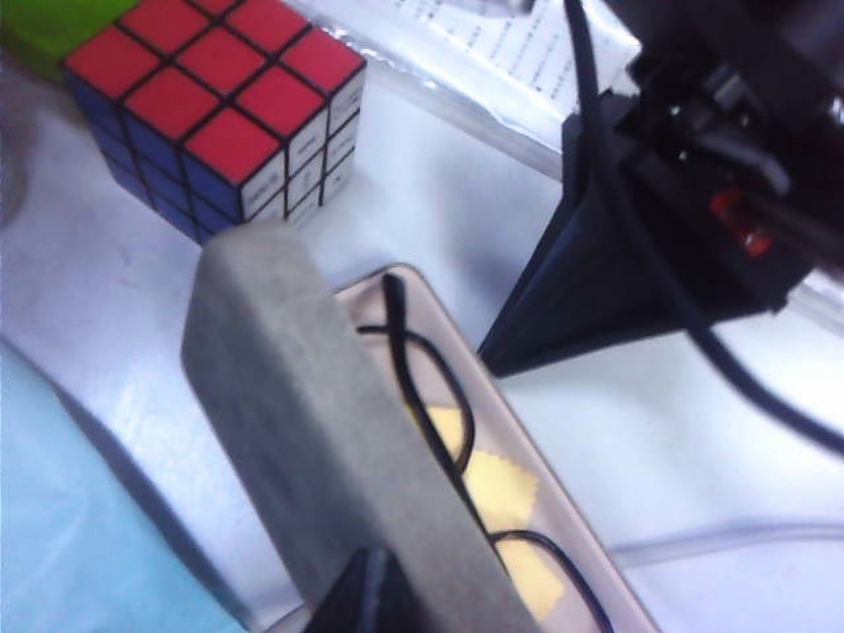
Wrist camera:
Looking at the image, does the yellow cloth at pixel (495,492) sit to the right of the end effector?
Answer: yes
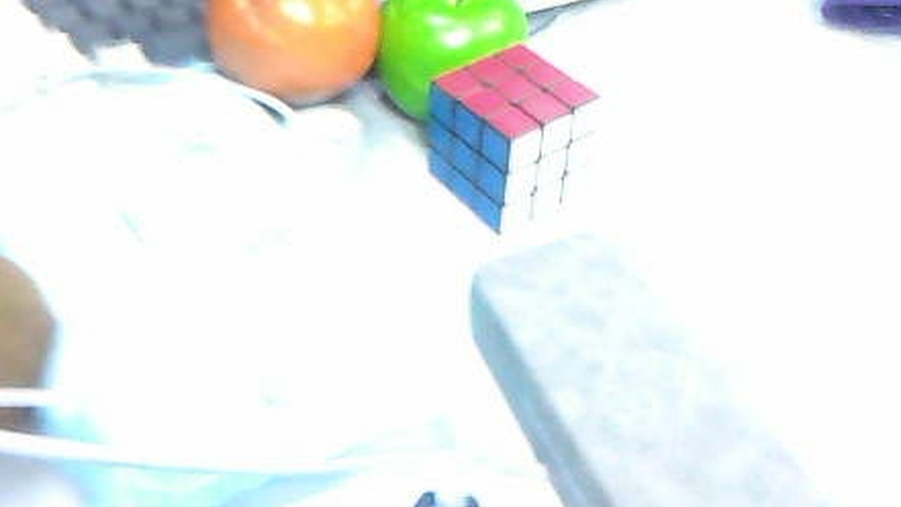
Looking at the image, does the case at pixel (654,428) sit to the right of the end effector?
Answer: yes
